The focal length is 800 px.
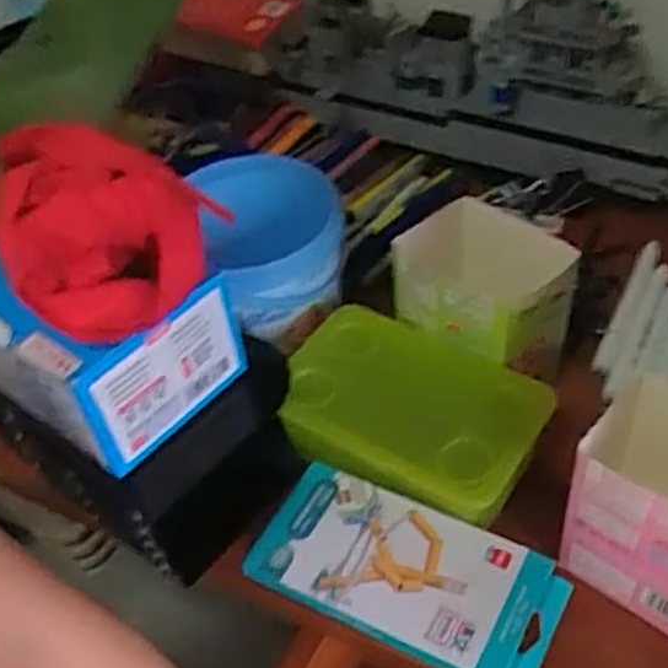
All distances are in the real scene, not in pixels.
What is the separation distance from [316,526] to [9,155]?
0.266 meters

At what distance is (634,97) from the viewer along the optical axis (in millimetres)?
688

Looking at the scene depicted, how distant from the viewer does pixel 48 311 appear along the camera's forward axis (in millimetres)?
424

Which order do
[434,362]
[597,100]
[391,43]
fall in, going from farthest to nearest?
[391,43] → [597,100] → [434,362]

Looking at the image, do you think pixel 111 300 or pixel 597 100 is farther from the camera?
pixel 597 100

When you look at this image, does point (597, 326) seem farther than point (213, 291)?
Yes

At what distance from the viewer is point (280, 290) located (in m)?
0.553

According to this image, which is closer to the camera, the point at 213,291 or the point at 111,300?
the point at 111,300

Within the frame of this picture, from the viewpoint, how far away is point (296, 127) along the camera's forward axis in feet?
2.861

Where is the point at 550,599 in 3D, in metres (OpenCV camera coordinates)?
(0.127, 0.156, 0.447)

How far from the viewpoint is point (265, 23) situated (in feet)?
2.807

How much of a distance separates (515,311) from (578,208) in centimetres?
27.7

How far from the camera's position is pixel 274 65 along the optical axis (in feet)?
2.790

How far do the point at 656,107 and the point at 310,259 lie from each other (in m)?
0.354

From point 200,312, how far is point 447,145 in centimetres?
40.4

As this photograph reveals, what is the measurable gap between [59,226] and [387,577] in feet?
0.846

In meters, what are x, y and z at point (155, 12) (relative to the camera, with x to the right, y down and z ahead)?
(-0.183, -0.334, 0.903)

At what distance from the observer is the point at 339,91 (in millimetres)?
828

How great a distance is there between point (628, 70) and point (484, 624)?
1.570 feet

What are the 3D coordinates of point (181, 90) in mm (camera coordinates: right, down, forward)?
(-163, -263, 927)

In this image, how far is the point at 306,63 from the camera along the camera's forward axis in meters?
0.833

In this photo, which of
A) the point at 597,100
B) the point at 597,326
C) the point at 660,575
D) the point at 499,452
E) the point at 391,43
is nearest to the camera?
the point at 660,575

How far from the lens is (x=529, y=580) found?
44.8 cm
